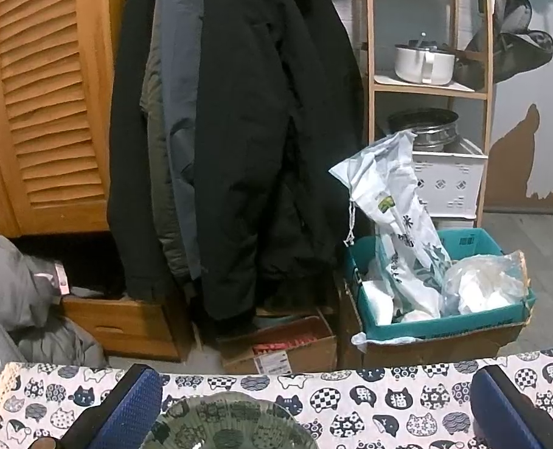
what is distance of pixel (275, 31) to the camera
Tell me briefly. Roughly 599 mm from the viewpoint.
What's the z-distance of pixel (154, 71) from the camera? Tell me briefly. Depth: 588 mm.
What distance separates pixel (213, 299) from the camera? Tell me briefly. The camera is 689 mm from pixel (213, 299).
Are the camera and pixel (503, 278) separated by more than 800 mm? No
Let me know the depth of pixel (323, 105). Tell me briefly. Close to 651 mm.
